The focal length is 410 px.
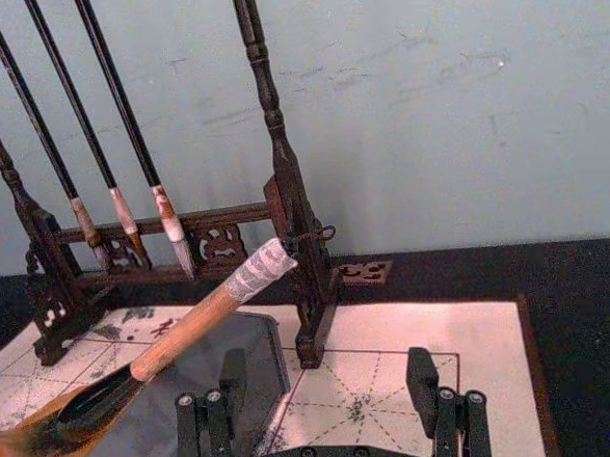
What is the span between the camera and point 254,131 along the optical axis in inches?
15.58

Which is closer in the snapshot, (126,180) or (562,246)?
(562,246)

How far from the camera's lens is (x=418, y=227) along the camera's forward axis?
38.4 centimetres

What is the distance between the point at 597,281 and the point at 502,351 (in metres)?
0.10

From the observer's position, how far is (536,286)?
29.8cm

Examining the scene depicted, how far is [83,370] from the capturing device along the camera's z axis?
34.8 centimetres

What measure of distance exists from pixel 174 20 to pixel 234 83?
7.6 centimetres

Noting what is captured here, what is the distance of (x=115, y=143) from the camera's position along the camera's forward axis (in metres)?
0.45

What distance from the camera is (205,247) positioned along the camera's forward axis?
0.33 m

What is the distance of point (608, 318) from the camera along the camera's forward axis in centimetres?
25.5

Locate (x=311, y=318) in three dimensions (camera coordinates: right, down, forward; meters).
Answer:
(0.004, 0.063, 0.285)

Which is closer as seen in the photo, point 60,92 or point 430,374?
point 430,374

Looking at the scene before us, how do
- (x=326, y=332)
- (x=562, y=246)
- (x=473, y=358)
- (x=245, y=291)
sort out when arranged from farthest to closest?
(x=562, y=246), (x=326, y=332), (x=473, y=358), (x=245, y=291)

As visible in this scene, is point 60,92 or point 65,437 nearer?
point 65,437

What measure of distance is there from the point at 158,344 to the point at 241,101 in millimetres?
259

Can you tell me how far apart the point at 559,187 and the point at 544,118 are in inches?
2.30

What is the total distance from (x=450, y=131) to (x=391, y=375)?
203 millimetres

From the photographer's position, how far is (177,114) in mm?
414

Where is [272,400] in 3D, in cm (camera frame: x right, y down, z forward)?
(-2.0, 10.5, 24.9)

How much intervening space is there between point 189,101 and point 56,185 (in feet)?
0.78

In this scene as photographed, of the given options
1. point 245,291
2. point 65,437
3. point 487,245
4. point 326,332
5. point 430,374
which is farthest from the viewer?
point 487,245

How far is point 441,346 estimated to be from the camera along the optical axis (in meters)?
0.27

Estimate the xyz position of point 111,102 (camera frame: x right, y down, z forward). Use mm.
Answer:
(-203, -133, 430)
